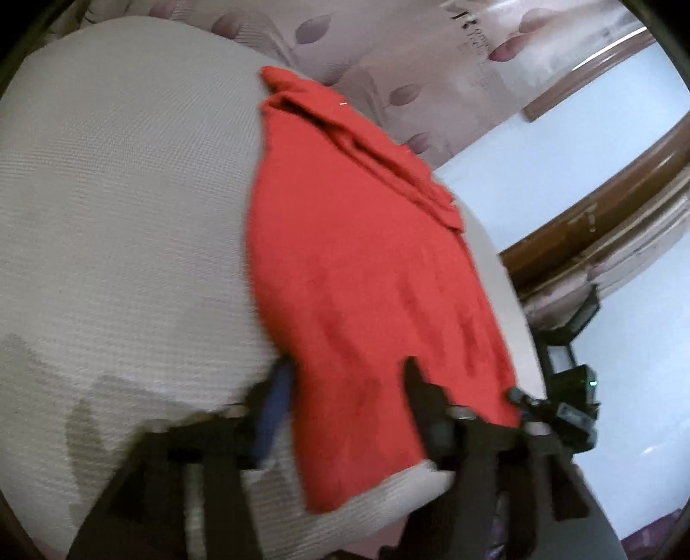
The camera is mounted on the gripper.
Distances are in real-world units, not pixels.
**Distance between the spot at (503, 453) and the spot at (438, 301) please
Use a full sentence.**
The straight-line distance between the spot at (503, 453) and the spot at (438, 301) is 190 millimeters.

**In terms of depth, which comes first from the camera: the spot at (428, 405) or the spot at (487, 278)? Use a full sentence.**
Of the two, the spot at (428, 405) and the spot at (487, 278), the one nearest the camera is the spot at (428, 405).

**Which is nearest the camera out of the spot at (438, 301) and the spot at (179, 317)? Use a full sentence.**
Comparing how far the spot at (438, 301) and the spot at (179, 317) are from the camera, the nearer is the spot at (179, 317).

